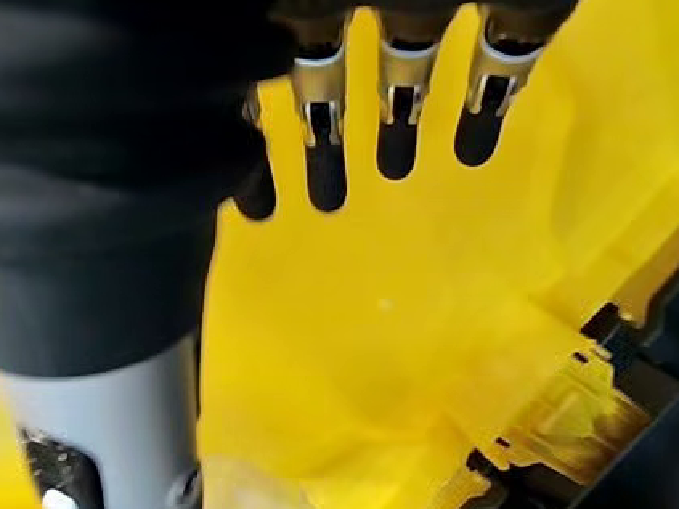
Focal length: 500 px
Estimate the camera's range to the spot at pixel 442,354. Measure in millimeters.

295

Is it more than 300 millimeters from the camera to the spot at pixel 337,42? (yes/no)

no

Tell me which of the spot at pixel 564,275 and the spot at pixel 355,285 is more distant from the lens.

spot at pixel 564,275

